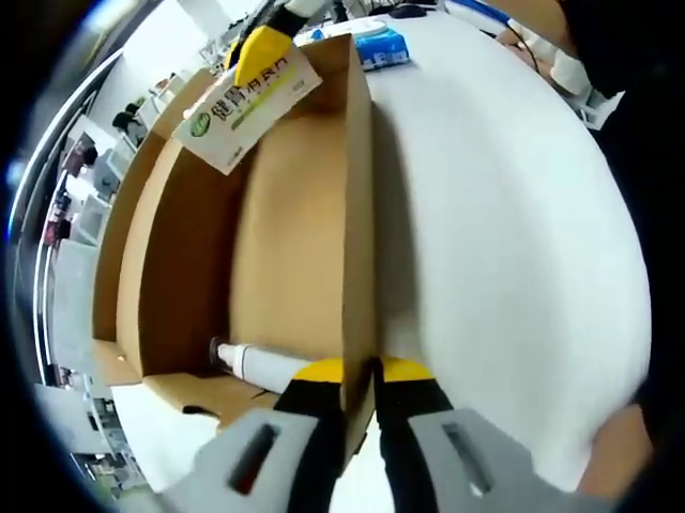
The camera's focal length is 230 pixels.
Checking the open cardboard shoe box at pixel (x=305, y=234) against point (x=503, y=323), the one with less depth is point (x=503, y=323).
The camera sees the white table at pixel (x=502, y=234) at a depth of 5.8 in.
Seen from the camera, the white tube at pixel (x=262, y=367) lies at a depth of 5.5 in.
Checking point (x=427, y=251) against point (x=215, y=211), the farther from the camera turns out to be point (x=215, y=211).
